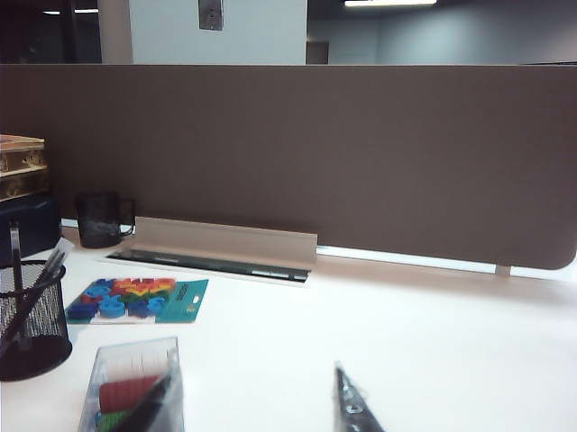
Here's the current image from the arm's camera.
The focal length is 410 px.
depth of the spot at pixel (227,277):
66.9 cm
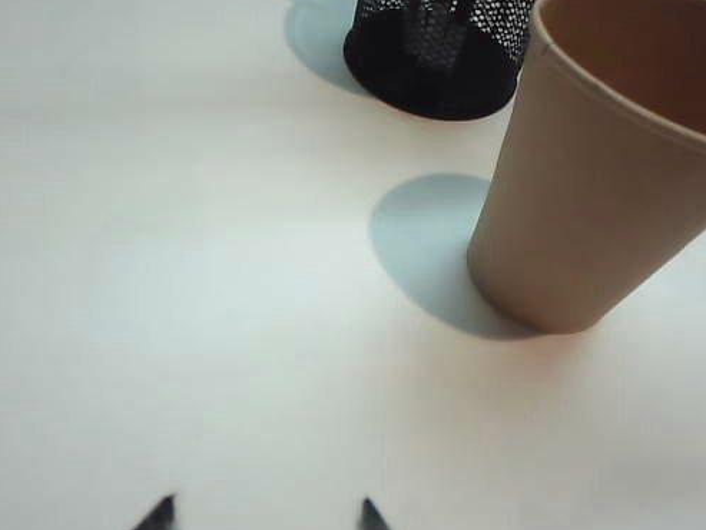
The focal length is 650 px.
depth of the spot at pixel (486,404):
20.1 cm
